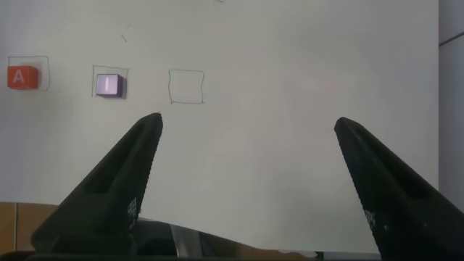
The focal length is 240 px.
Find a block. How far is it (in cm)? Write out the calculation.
Position in the image: (23, 75)
Opposite edges: (22, 66), (22, 89)
Apparent size = 89 - 66 = 23 px
Real size ≈ 3.2 cm
Distance from the camera = focal length * real size / apparent size = 240 * 3.2 / 23 = 33.4 cm
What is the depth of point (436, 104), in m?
0.33
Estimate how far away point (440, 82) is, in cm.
35.4
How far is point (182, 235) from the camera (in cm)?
79.5
